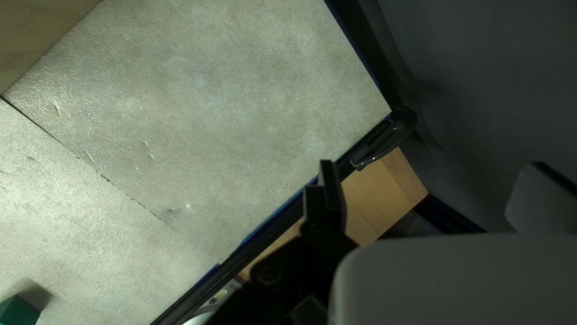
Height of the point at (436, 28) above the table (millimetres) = 34
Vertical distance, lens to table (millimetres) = 362
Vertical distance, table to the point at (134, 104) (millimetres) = 0
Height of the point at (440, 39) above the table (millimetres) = 34
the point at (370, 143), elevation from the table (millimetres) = 19
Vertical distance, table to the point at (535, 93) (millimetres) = 131
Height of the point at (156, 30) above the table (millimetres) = 0
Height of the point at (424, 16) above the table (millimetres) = 22
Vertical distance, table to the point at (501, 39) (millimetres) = 109
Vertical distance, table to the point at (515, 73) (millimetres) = 115
